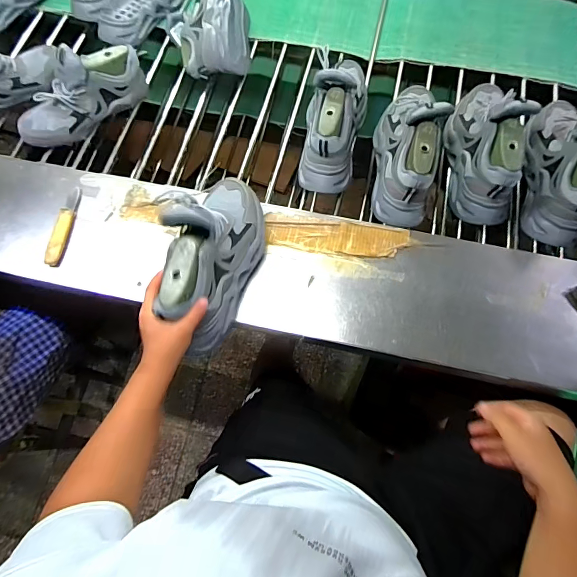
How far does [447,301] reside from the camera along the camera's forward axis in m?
0.684

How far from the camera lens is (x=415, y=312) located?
2.225 ft

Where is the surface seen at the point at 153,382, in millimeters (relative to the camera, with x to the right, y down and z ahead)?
(-178, 125, 516)

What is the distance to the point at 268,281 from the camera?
2.270 feet

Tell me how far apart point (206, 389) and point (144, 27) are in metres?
1.033

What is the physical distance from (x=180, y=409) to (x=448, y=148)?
1075mm

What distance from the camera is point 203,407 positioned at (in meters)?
1.288

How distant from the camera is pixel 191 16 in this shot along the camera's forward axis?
2.914ft

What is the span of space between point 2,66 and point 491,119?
95.2cm

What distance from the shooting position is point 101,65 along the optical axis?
2.511 feet

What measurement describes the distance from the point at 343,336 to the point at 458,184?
38.4 centimetres

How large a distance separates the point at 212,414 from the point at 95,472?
2.790 feet

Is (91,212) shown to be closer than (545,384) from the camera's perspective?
No

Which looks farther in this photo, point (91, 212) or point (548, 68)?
point (548, 68)

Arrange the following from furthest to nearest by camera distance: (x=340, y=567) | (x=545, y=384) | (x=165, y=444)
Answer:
(x=165, y=444)
(x=545, y=384)
(x=340, y=567)

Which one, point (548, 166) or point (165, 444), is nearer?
point (548, 166)

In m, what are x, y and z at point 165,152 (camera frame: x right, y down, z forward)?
(-0.345, -0.381, 1.099)

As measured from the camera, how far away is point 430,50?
929 millimetres

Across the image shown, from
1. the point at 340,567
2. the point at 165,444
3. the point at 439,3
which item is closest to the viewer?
the point at 340,567

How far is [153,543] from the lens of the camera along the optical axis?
27.1 centimetres

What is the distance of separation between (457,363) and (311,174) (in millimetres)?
429

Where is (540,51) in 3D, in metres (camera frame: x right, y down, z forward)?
(0.595, -0.559, 0.922)

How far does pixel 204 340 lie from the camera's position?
0.591m
